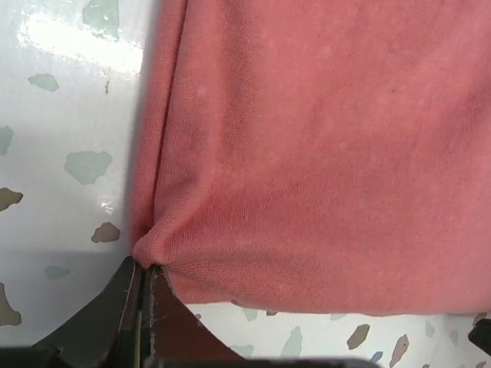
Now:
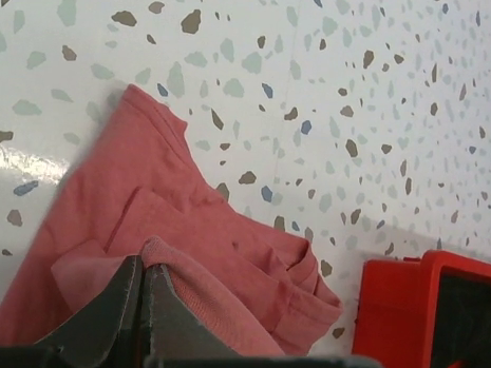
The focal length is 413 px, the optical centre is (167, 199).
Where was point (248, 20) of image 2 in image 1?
out of view
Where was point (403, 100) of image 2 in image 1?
out of view
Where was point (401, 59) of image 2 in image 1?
out of view
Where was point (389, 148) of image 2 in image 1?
out of view
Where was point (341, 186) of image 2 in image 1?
out of view
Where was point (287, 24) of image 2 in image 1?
out of view
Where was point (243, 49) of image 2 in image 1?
out of view
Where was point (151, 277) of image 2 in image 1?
on the gripper
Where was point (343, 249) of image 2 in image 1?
out of view
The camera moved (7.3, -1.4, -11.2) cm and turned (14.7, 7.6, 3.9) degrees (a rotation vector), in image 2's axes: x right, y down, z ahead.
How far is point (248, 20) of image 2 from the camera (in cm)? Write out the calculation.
Same point in image 1: out of view, so can't triangulate
Estimated depth ≈ 35.1 cm
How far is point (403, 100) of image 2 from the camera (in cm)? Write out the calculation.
Same point in image 1: out of view, so can't triangulate
Estimated depth ≈ 47.2 cm
